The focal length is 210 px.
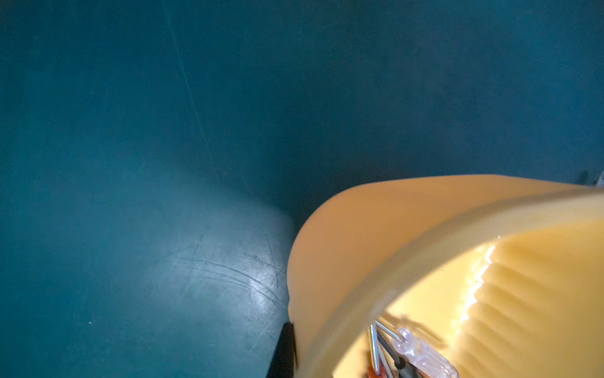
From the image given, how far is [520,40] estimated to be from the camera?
0.136 metres

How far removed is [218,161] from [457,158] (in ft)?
0.535

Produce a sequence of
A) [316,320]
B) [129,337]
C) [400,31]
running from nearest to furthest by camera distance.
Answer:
1. [316,320]
2. [400,31]
3. [129,337]

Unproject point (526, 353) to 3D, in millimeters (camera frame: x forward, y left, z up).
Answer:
(121, -130, -87)

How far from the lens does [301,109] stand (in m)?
0.127

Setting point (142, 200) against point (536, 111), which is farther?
point (536, 111)

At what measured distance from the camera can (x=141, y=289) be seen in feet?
0.460

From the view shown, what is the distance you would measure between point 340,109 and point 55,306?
0.216 m

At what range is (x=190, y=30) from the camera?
0.109m

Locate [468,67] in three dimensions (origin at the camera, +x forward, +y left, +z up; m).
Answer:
(0.136, -0.108, 0.075)

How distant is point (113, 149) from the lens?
0.385 ft

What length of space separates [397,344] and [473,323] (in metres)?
0.053

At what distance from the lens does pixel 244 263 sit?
0.147 meters

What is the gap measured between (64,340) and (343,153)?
0.721ft

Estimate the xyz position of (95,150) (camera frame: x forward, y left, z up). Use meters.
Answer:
(0.116, 0.113, 0.021)

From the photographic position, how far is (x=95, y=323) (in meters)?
0.141

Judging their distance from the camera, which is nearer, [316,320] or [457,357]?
[316,320]

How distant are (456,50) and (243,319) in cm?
22.3

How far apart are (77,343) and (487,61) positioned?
0.325 m

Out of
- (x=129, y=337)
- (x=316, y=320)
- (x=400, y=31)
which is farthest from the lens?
(x=129, y=337)

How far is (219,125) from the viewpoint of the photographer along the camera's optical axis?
0.122 meters

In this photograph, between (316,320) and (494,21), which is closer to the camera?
(316,320)

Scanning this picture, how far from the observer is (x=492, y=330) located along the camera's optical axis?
136 millimetres
